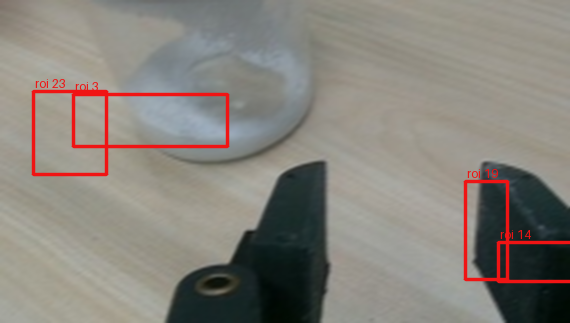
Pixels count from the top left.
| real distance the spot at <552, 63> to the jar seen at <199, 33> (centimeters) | 17.1 |
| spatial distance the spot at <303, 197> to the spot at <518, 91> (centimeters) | 17.4 |
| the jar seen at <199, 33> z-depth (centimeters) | 16.3 |
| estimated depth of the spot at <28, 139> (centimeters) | 22.9 |
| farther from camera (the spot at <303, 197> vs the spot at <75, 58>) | spot at <75, 58> |
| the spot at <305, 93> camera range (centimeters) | 21.1 |
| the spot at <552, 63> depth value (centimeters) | 23.0 |
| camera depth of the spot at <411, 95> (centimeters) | 22.4 |
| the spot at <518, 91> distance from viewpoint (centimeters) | 21.9 |
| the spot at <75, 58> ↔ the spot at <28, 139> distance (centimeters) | 5.4 |
